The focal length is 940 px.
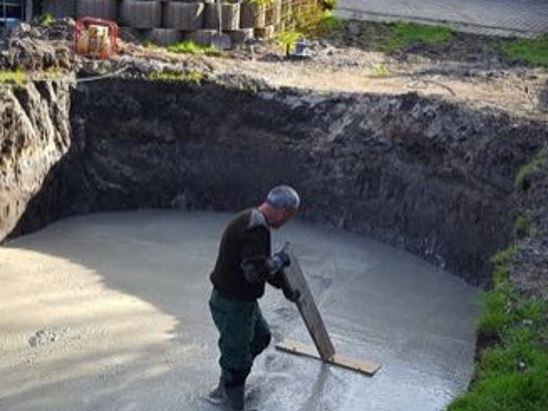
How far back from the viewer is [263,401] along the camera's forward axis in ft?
25.1

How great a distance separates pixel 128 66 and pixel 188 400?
6149 mm

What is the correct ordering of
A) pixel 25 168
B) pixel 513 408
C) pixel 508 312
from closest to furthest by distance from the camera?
1. pixel 513 408
2. pixel 508 312
3. pixel 25 168

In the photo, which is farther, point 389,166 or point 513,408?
point 389,166

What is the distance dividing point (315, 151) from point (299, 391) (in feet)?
16.6

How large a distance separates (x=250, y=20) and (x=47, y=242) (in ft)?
19.4

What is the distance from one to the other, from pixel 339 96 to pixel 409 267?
2.73 metres

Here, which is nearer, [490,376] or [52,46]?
[490,376]

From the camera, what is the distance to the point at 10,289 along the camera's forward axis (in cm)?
962

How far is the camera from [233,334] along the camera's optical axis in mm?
7205

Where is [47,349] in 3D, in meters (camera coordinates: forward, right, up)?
(8.37, -2.02, -1.28)

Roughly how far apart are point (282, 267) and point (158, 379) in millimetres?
1686

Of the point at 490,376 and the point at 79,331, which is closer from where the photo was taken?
the point at 490,376

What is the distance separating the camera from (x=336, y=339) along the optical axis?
355 inches

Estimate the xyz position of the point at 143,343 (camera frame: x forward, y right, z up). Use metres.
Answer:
(8.61, -1.20, -1.26)

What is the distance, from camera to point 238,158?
12642 mm

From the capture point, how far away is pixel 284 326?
9168 millimetres

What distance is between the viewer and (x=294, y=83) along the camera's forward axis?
13072 millimetres

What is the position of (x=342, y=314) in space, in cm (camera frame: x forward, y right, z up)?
(962, 70, -111)

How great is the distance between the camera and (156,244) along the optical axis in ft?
36.7

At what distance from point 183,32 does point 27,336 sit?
23.4ft

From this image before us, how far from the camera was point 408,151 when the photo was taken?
38.8 ft

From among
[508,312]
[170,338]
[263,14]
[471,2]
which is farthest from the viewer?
[471,2]
